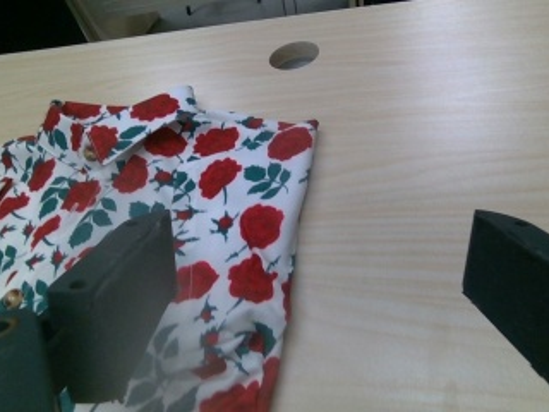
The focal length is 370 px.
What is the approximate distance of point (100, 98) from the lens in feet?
1.319

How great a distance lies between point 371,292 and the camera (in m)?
0.196

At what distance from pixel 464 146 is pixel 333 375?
0.168 m

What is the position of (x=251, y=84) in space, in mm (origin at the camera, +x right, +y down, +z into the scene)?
(-21, -113, 348)

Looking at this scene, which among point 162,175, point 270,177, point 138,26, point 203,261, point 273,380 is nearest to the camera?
point 273,380

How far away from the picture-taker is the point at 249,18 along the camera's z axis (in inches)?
74.22

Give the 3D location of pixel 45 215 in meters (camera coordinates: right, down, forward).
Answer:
(-0.178, 0.007, 0.295)

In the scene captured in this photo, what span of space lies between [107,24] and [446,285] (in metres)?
2.011

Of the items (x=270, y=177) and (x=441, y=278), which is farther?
(x=270, y=177)

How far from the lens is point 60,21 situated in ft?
4.280

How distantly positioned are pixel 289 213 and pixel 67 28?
1.474 metres

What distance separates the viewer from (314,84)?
0.324 m

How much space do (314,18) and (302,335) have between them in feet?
1.135

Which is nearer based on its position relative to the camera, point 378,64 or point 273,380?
point 273,380

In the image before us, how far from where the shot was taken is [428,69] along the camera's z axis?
11.81 inches

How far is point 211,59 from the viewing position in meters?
0.398

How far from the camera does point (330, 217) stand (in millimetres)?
232
